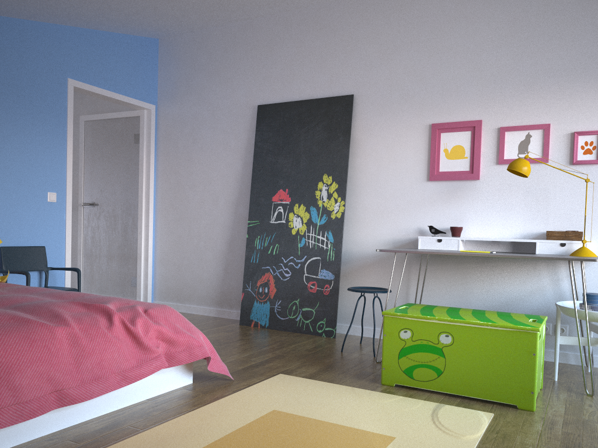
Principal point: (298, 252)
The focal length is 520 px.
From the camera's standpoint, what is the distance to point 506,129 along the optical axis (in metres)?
3.73

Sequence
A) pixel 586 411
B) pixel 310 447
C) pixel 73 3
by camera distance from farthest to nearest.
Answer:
pixel 73 3
pixel 586 411
pixel 310 447

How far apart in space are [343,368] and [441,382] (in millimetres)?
689

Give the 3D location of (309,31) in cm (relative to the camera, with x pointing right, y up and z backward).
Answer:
(9, 193, -452)

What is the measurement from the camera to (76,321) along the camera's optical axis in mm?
2284

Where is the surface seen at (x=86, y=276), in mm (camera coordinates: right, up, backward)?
(-2371, -265, -5759)

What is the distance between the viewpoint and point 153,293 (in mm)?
5485

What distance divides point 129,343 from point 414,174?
2.61 m

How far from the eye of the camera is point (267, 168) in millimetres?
4649

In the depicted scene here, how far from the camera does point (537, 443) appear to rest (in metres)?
2.15

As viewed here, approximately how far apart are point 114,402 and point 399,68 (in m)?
3.23

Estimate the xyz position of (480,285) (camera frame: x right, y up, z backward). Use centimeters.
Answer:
(136, -25, -385)

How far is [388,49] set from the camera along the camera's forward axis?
417 centimetres

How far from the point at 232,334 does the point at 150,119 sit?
99.5 inches

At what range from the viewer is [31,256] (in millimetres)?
4202

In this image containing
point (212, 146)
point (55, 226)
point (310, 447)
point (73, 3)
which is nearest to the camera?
point (310, 447)

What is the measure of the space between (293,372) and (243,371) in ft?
0.99

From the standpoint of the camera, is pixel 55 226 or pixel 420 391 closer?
pixel 420 391

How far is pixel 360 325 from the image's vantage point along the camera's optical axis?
434 centimetres

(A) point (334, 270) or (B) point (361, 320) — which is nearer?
(B) point (361, 320)

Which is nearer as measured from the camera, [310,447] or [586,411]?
[310,447]

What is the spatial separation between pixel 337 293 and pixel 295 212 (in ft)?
2.66

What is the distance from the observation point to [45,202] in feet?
14.3
